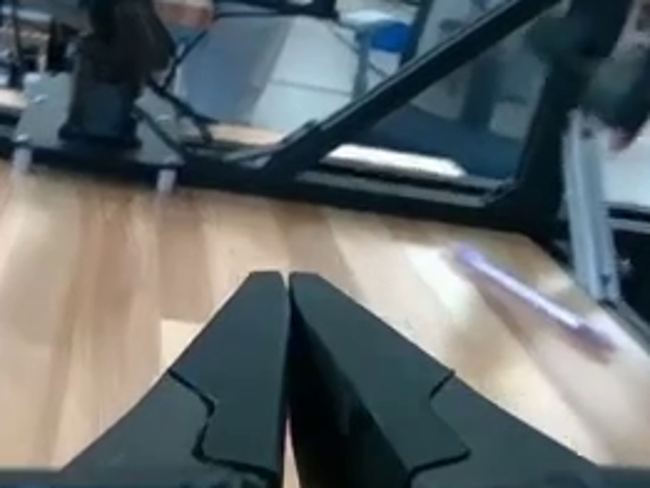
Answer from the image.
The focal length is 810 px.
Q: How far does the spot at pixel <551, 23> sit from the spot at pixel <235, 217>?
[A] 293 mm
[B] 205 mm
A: A
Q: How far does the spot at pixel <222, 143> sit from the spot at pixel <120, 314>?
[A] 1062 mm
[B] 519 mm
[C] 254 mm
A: C
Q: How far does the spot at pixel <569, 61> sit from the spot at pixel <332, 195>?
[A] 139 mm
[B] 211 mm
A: B
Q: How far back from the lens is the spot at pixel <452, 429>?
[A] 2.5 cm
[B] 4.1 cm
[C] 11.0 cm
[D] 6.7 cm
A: D
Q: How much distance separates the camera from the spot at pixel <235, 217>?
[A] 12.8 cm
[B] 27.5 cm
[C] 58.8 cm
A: C
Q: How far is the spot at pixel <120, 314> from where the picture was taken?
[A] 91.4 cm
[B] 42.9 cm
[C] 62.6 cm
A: B
